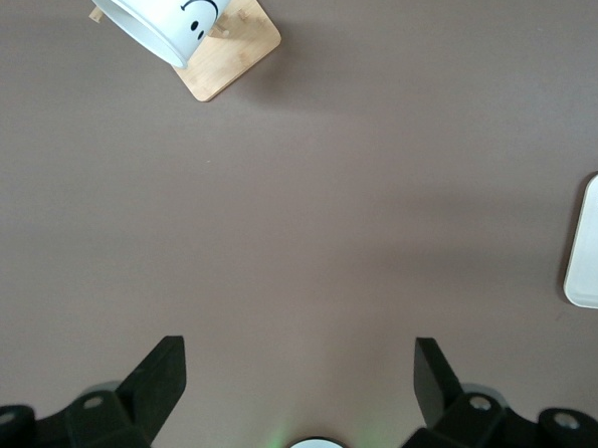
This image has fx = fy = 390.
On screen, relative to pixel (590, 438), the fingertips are higher.
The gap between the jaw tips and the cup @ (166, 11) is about 29 cm.
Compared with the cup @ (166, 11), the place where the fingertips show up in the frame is lower.
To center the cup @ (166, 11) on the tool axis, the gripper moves 12 cm left and 21 cm up.
